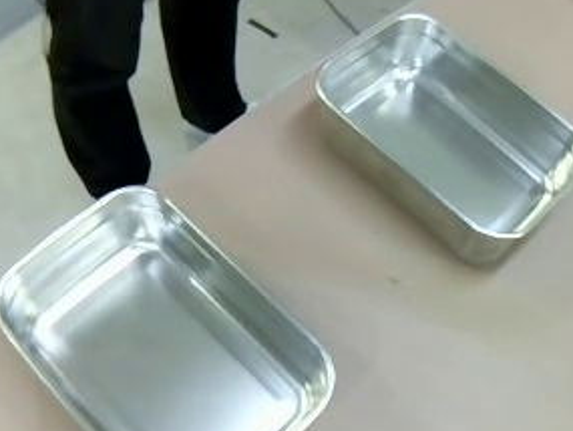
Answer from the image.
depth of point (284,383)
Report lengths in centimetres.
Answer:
42.5 centimeters
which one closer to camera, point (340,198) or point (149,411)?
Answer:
point (149,411)
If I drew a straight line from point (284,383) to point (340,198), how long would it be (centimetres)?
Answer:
15.0 centimeters
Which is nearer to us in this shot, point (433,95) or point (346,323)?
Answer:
point (346,323)
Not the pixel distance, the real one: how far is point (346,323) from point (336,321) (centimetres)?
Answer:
0.7 centimeters
